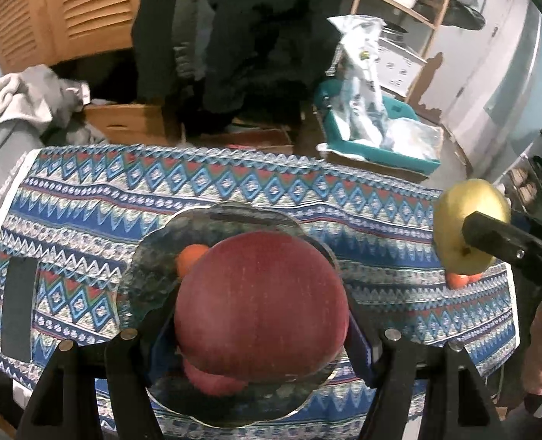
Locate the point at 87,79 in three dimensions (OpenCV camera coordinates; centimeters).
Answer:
(-66.4, -52.6, 55.4)

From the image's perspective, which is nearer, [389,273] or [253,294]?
[253,294]

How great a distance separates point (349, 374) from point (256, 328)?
233 millimetres

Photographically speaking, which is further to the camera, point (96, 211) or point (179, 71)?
point (179, 71)

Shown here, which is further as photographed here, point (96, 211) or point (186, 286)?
point (96, 211)

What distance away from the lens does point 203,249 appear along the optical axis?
261 mm

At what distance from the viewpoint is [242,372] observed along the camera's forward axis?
0.061 metres

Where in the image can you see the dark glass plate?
[157,265]

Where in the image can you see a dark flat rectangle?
[18, 307]

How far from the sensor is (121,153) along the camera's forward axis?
309mm

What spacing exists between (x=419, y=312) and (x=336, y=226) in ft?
0.664

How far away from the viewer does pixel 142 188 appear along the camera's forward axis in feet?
1.012

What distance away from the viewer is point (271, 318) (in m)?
0.065

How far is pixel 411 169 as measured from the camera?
546 millimetres

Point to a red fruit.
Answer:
[211, 383]

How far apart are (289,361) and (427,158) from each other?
68.3 cm

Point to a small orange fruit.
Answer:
(190,259)

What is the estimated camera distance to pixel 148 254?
0.895ft

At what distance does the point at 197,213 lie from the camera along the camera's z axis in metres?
0.314

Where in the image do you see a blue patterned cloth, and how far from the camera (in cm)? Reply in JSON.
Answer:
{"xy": [107, 211], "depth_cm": 27.7}

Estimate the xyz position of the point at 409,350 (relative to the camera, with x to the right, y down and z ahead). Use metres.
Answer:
(0.050, 0.045, 0.064)

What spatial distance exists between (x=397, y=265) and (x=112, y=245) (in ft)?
1.391

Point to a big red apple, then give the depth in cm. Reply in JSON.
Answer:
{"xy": [261, 303], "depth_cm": 6.6}
